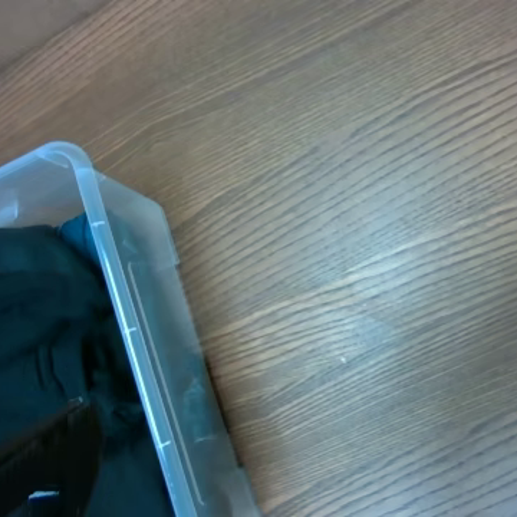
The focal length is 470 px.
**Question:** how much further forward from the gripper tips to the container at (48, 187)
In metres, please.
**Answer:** 0.294

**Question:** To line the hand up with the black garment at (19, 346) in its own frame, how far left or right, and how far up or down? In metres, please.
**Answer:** left by 0.241, then down by 0.150

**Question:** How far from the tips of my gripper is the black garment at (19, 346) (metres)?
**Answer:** 0.370

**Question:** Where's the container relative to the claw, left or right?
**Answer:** left

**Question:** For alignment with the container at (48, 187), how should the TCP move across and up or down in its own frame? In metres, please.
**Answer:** left by 0.221, then down by 0.035

